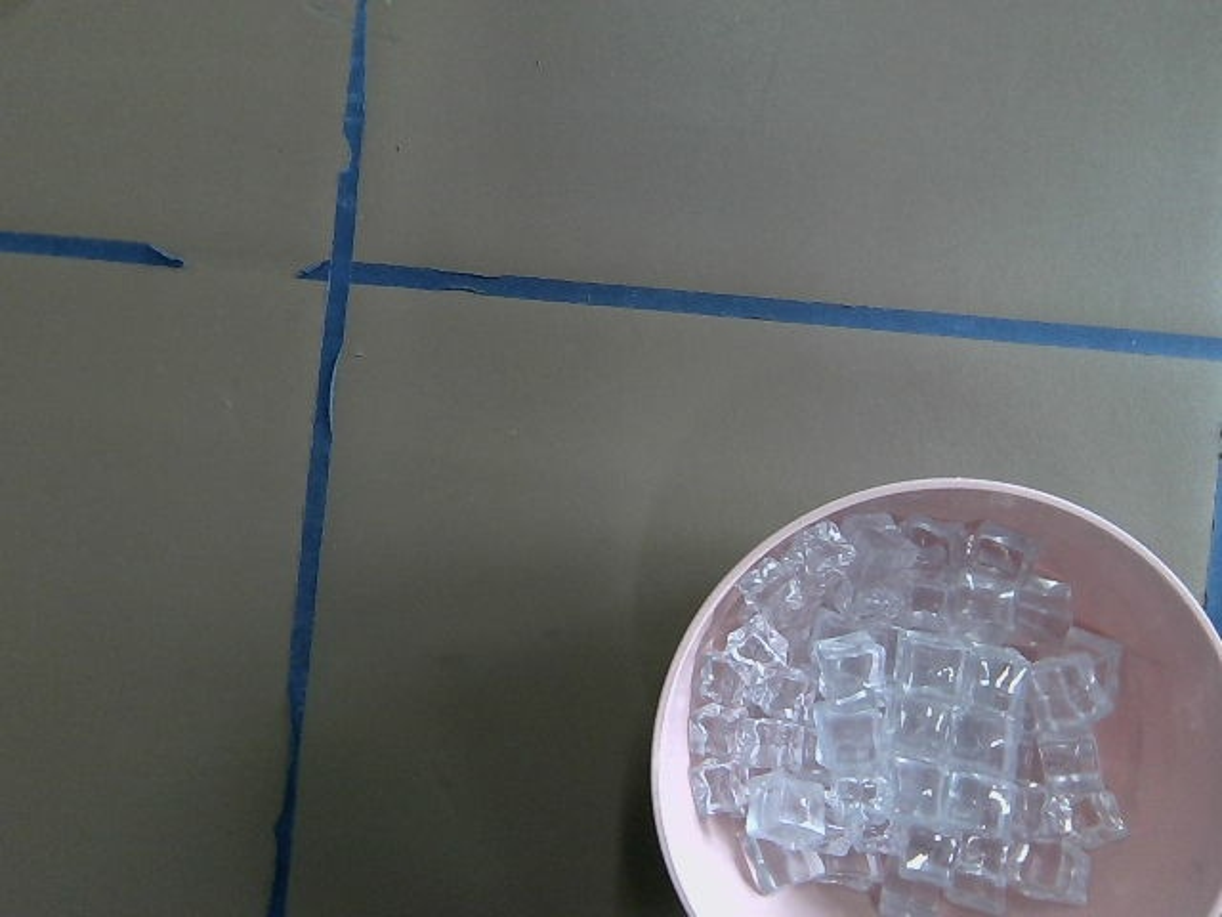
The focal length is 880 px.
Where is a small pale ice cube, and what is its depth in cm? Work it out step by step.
Location: (718, 782)
Edges: (692, 788), (745, 788)
Apparent span = 745 - 692 = 53 px
Physical span ~ 2.1 cm
Depth = focal length * physical span / apparent span = 880 * 2.1 / 53 = 34.9 cm
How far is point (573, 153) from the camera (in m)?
0.400
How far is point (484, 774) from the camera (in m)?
0.406
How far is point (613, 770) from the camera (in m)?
0.402
